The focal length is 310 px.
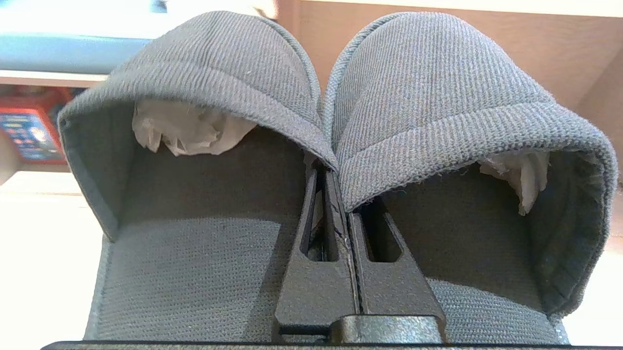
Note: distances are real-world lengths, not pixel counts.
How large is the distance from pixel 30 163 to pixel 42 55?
484 mm

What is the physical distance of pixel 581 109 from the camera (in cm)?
121.8

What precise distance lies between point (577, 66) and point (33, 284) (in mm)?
1815

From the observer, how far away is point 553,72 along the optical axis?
1.137m

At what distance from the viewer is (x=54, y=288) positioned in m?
0.756

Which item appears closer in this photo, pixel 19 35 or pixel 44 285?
pixel 19 35

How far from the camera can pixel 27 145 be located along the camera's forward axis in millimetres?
880

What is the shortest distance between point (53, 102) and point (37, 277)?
470 mm

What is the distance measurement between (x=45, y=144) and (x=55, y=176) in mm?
95

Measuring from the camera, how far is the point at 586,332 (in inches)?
26.88

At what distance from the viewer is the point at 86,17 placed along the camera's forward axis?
1.911 feet

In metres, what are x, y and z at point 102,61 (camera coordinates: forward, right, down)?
(0.620, -0.418, -0.234)

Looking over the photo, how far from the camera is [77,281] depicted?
2.521 ft

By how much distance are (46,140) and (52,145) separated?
0.024m

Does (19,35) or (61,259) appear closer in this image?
(19,35)

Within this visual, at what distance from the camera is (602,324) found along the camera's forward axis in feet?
2.271

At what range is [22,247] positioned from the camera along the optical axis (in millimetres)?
832

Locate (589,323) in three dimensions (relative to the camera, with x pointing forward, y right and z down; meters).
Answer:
(0.693, 0.617, 0.323)

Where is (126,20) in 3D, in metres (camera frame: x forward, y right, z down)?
(0.580, -0.346, -0.296)

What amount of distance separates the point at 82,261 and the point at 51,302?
0.104 m
